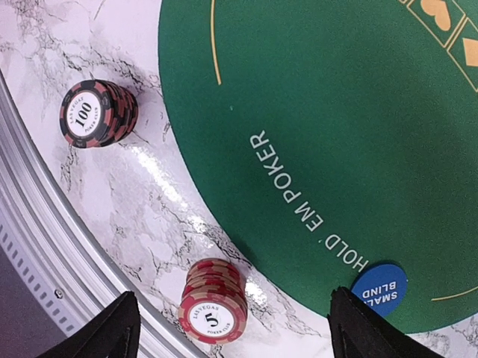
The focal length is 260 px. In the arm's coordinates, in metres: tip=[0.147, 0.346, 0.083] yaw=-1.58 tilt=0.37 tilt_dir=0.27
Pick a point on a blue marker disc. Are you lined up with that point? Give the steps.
Blue marker disc: pixel (381, 287)
Going straight down, the gripper lands at: (246, 246)
Gap right in the image ≈ 0.099 m
Gap up in the image ≈ -0.035 m
Image right, in the arm's axes = (cos(yaw), sin(yaw)) = (cos(-1.58), sin(-1.58)) = (-0.009, -1.000)
Image up, in the arm's axes = (-sin(yaw), cos(yaw)) = (1.000, -0.009)
Move = gap right · image right + gap up · image up = 0.099 · (-0.009, -1.000) + (-0.035) · (1.000, -0.009) = (-0.036, -0.099) m
Target = tip + move = (0.147, 0.346) + (-0.036, -0.099) = (0.111, 0.247) m
Distance to move = √((-0.036)² + (-0.099)²) = 0.105 m
Lined up (within 0.02 m)? 0.105 ≥ 0.02, so no
